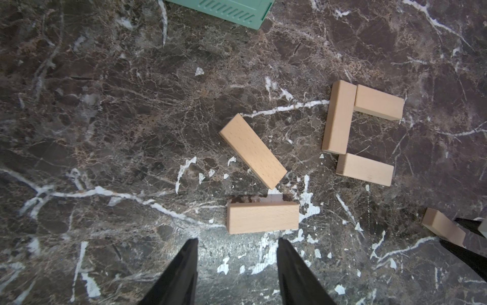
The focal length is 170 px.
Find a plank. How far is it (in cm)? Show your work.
Location: (239, 135)
Opposite edges: (228, 123), (279, 181)
Size in pixels = √((279 - 228)² + (181 - 123)²) = 77 px
True size ≈ 8.9 cm
Depth = focal length × true size / size in pixels = 170 × 8.9 / 77 = 19.6 cm
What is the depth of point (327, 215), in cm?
24.3
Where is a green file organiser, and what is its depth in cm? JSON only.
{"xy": [246, 13], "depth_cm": 18.6}
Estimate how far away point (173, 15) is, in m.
0.18
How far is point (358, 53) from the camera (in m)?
0.25
